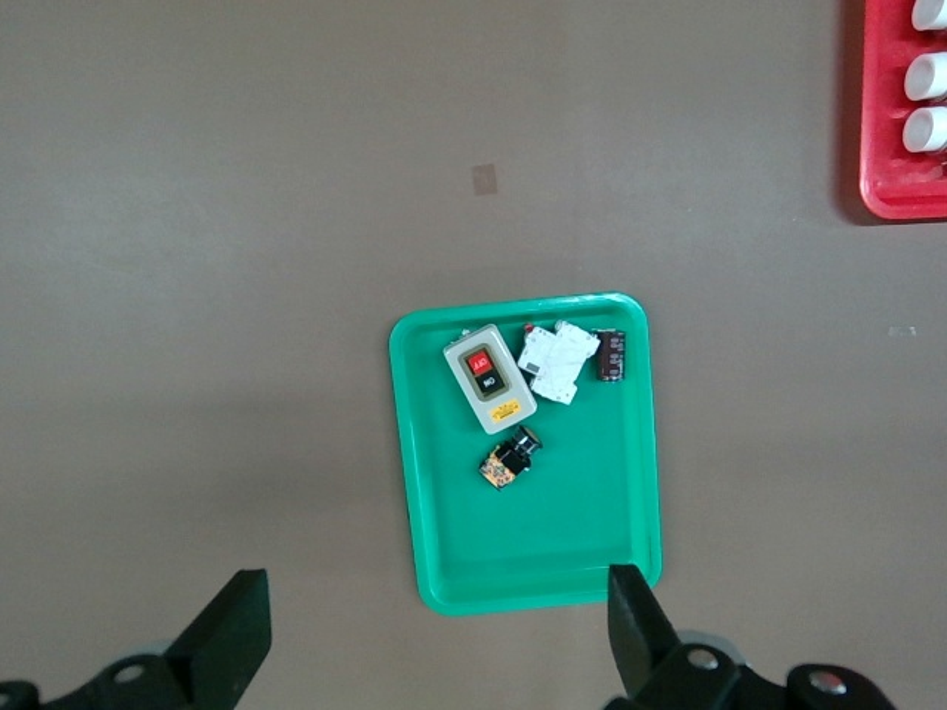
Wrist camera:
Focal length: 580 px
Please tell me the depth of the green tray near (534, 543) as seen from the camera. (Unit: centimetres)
Its depth is about 63.6 cm.
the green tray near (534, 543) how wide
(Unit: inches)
10.4 in
